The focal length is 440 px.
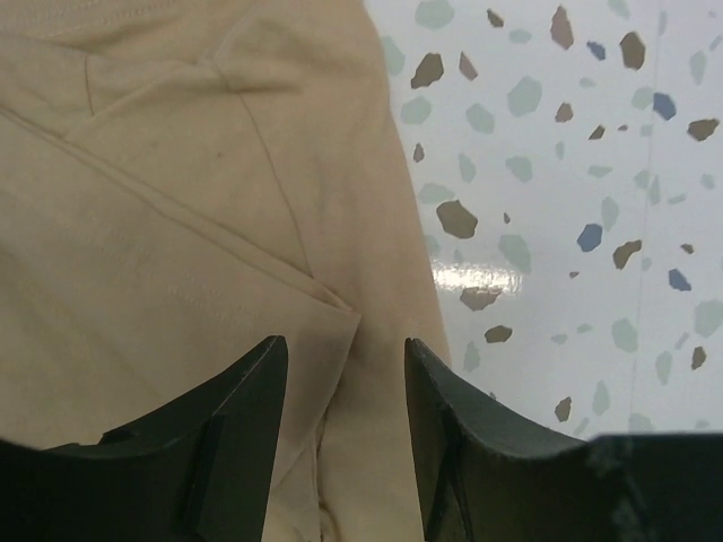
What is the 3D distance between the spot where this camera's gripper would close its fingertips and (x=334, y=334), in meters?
0.036

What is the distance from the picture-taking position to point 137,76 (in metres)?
0.177

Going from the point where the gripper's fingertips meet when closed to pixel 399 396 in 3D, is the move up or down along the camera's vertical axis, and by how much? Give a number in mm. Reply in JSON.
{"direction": "down", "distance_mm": 27}

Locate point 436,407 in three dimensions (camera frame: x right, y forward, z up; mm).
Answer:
(14, 88, -26)

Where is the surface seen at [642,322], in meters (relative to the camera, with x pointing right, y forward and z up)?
(0.141, 0.224, -0.025)

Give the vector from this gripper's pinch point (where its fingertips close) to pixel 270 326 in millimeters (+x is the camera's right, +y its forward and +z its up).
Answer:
(-33, 35, 3)

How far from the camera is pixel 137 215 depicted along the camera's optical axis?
18.0 cm

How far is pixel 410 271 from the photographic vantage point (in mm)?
182

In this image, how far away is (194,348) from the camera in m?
0.182

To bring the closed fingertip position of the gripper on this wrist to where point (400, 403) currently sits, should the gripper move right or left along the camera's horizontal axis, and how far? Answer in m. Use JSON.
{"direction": "right", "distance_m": 0.021}

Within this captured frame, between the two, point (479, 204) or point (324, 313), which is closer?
point (324, 313)

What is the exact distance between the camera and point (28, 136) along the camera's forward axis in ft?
0.553

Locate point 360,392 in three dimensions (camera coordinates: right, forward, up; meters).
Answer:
(-0.003, 0.185, -0.050)

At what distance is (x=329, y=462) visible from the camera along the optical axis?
188 millimetres

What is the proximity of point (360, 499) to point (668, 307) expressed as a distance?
182 mm

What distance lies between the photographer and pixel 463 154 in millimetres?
208

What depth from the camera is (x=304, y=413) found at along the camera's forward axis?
0.184 meters

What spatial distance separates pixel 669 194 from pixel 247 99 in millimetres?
214

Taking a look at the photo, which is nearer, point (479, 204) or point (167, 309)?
point (167, 309)

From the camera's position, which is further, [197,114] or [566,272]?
[566,272]

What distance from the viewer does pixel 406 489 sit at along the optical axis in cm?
19.1

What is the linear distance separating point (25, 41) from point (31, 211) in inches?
2.69

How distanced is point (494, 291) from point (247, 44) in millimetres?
151

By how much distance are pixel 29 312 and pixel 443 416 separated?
0.178m

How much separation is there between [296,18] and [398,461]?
18.8cm
